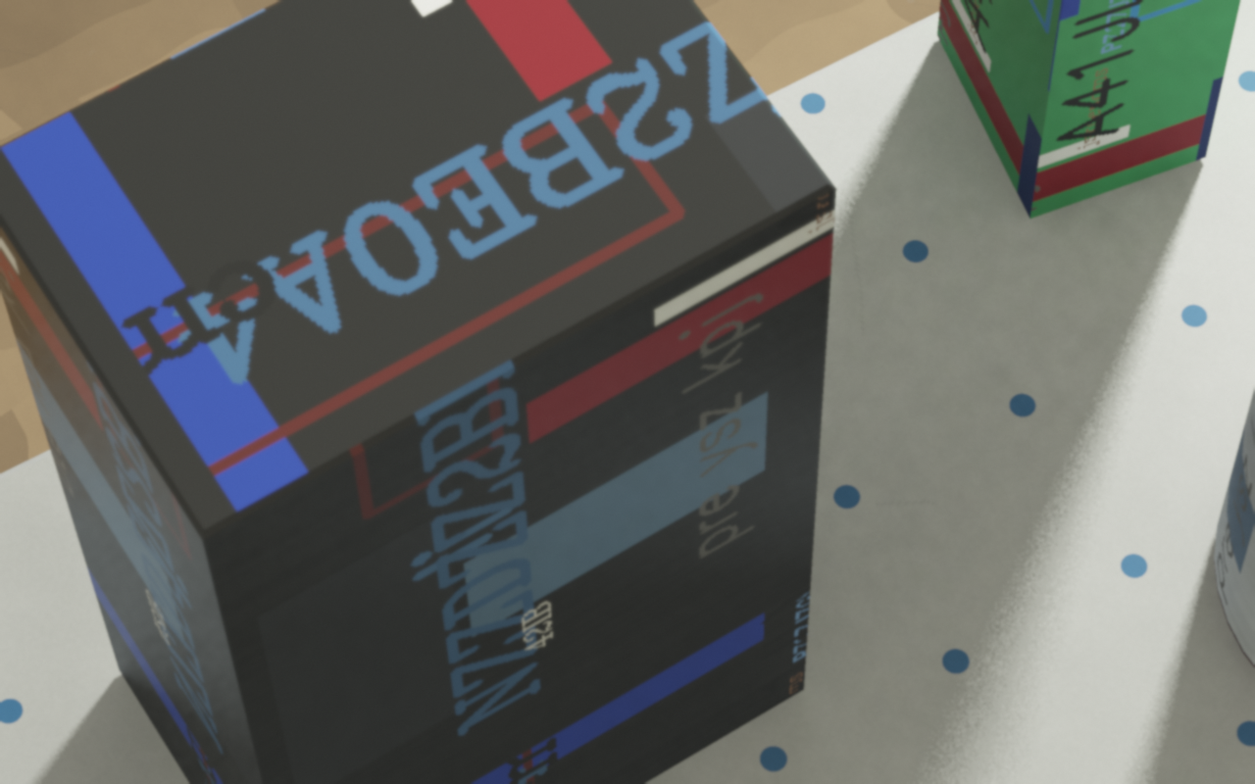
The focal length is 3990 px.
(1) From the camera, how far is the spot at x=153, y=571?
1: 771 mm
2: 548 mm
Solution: 2
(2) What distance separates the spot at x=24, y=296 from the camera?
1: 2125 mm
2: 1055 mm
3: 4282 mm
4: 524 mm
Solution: 4
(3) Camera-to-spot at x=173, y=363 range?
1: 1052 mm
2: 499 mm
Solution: 2
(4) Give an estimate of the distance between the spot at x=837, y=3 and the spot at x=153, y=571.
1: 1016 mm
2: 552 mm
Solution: 1
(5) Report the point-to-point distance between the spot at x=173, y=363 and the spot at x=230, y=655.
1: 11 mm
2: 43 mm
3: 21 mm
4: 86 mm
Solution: 2
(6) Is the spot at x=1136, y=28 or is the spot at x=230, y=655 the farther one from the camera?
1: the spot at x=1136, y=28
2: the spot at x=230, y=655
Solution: 1
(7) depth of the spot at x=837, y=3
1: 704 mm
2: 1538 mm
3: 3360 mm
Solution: 2
